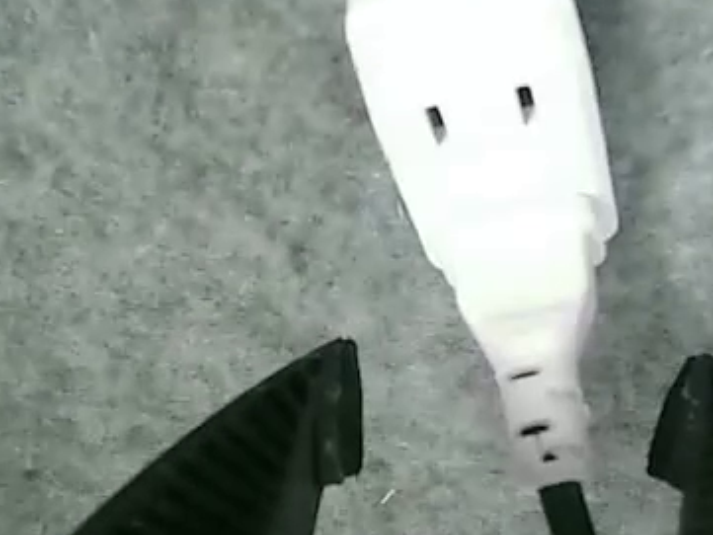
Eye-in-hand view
The white plug seen at (546, 397) lies at a distance from the white socket seen at (476, 129) of about 0.038 metres.
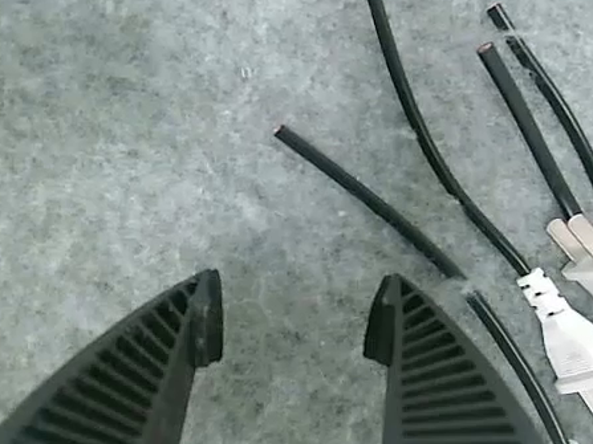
The surface at (563, 343) lies at a distance from the surface at (372, 245) of about 0.067 metres.
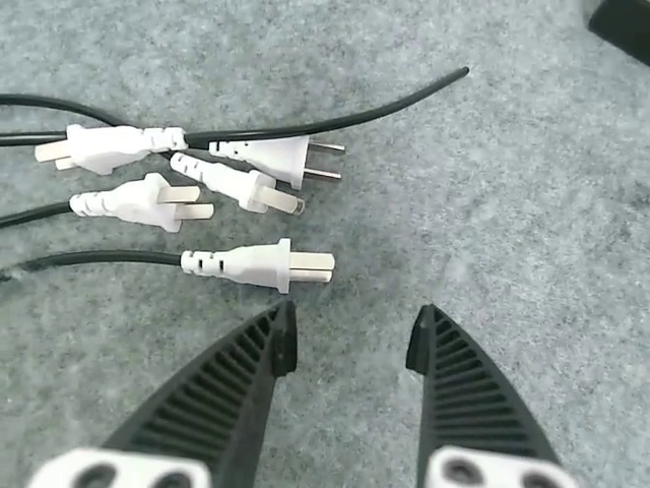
The plugs seen at (259, 266) lies at a distance from the surface at (573, 205) of about 0.133 metres.
